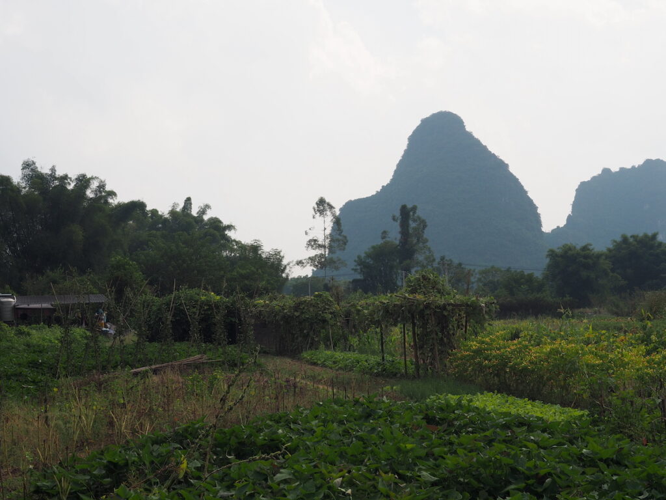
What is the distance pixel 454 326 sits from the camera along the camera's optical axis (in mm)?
9125

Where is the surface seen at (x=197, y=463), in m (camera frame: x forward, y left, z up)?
(3.48, 0.91, -1.42)

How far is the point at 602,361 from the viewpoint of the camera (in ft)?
19.9

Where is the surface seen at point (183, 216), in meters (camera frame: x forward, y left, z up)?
(47.78, 13.70, 3.07)

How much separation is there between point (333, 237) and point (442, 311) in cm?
4054

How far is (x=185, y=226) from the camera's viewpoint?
46.3 meters

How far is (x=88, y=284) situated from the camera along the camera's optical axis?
1176cm

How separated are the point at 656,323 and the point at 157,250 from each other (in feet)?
89.1

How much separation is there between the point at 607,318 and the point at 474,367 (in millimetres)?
14098

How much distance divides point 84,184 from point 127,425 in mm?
29683

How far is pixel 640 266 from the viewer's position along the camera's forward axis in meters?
33.6

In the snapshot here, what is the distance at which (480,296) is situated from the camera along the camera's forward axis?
366 inches

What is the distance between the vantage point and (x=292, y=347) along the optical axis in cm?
1402

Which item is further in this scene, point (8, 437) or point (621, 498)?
point (8, 437)

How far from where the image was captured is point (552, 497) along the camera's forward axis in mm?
2936

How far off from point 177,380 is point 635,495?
5619mm

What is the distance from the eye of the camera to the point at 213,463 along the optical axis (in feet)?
12.1

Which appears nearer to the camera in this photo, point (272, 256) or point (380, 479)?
point (380, 479)

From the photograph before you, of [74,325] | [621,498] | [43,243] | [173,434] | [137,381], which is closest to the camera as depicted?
[621,498]

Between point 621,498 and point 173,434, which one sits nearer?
point 621,498

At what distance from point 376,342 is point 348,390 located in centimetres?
609

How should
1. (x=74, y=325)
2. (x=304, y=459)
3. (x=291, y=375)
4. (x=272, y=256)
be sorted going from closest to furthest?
(x=304, y=459) → (x=291, y=375) → (x=74, y=325) → (x=272, y=256)

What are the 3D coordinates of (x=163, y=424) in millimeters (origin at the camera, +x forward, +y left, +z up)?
(4992, 1625, -1668)
